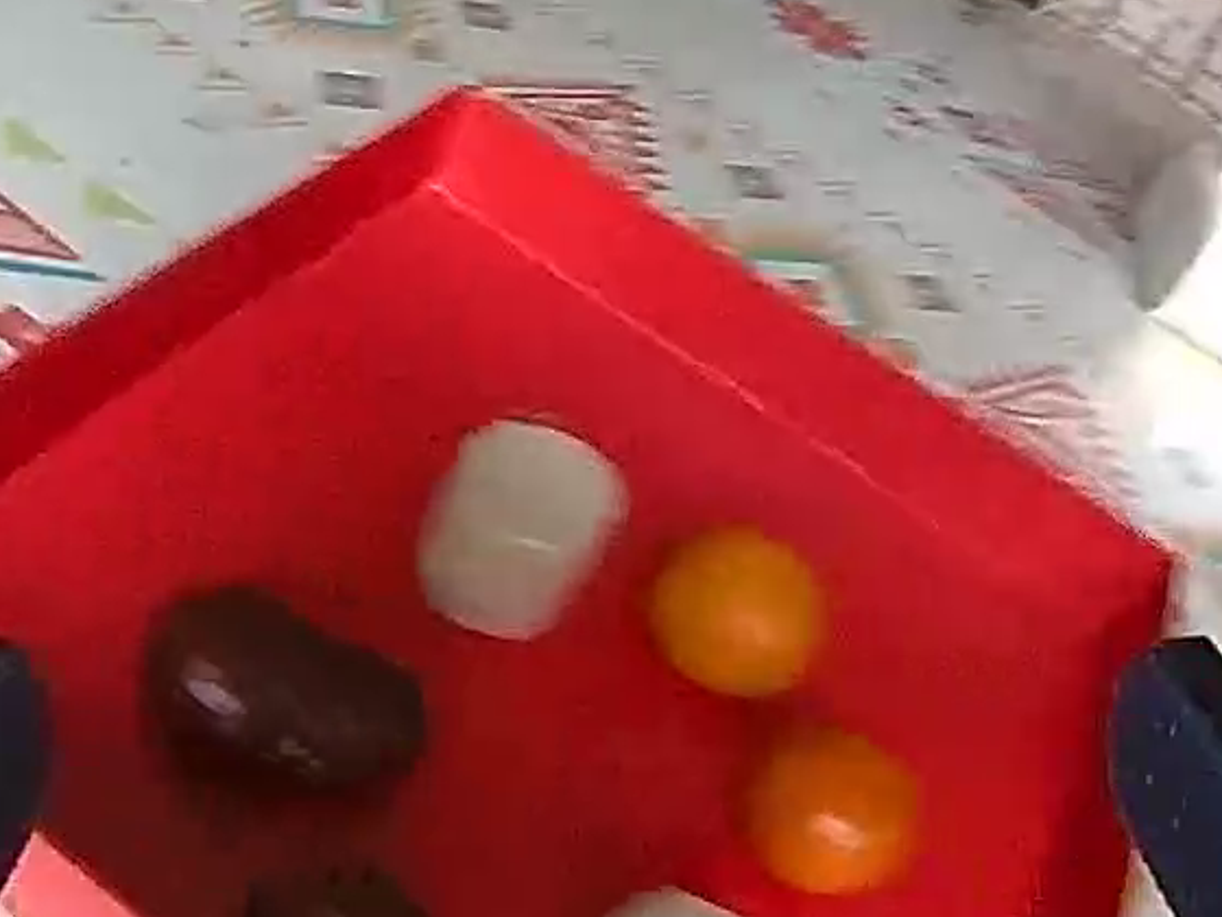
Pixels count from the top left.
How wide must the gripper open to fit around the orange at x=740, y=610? 3.6 cm.
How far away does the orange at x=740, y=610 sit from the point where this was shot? 26.2 cm.
